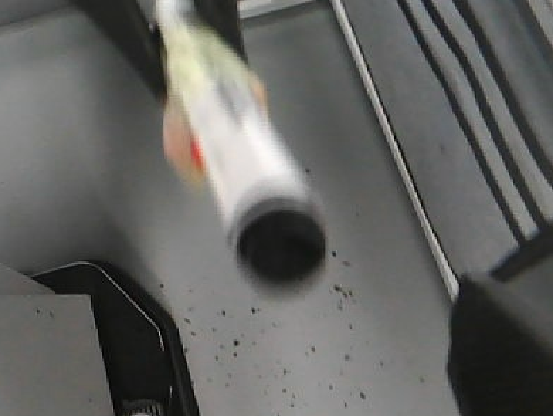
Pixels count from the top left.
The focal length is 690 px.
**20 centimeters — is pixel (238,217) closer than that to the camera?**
yes

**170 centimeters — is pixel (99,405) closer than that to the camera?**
yes

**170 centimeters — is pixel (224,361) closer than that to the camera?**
yes

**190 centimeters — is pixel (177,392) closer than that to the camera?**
yes

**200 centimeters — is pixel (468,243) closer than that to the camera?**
yes

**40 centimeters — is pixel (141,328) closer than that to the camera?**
no

